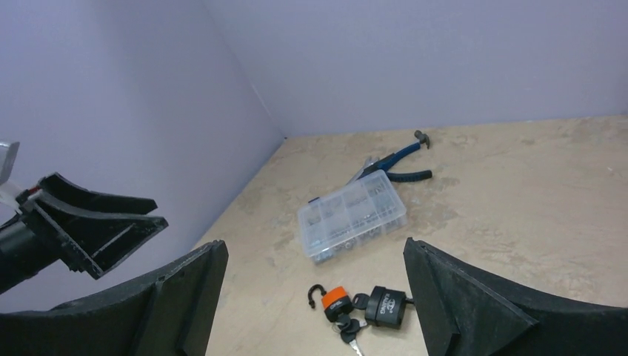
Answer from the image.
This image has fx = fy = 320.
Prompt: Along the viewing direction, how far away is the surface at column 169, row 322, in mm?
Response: approx. 89 mm

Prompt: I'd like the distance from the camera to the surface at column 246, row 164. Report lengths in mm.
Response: approx. 997 mm

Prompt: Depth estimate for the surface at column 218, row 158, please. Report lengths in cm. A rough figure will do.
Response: approx. 92 cm

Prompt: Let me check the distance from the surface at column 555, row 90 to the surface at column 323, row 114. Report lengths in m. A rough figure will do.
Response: approx. 0.55 m

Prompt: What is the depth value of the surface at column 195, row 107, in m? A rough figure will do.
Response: approx. 0.86 m

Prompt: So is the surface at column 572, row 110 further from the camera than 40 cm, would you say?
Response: yes

